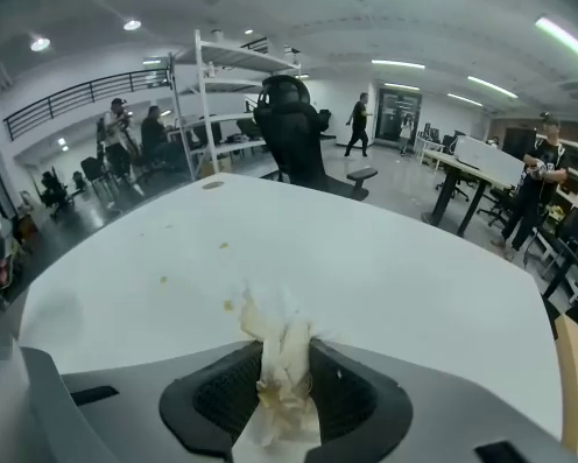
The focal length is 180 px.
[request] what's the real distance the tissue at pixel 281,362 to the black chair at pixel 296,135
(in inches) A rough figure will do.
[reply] 34
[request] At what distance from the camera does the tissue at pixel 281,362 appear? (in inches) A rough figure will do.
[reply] 4
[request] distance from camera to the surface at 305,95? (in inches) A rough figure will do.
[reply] 27
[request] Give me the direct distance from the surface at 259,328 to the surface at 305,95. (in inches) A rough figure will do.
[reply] 35
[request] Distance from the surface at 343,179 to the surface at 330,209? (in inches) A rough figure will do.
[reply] 119
